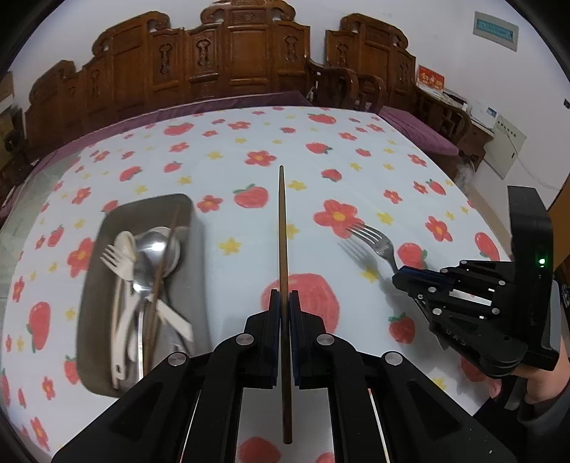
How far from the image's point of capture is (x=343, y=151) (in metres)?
0.414

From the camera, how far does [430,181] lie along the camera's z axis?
39.2 centimetres

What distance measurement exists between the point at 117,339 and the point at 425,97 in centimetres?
176.4

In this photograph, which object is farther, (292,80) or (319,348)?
(292,80)

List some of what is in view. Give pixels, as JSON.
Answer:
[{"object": "grey metal tray", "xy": [89, 320]}, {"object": "brown wooden chopstick", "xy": [283, 228]}]

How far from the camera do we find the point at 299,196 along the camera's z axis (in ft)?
1.030

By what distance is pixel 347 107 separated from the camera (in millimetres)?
676

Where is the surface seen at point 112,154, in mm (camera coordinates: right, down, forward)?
(-437, -222, 393)

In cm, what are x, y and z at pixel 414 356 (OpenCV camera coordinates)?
(13.8, 12.2, 18.0)

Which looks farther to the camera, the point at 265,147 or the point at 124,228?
the point at 265,147

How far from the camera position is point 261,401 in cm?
15.3

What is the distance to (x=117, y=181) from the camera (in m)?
0.325

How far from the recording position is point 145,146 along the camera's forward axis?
40.5cm

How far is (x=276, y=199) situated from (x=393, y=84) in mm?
1474

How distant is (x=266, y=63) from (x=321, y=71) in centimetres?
35.1

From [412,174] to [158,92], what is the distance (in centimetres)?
128.2

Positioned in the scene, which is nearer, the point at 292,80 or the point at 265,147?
the point at 265,147

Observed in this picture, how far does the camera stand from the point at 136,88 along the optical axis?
0.791 m
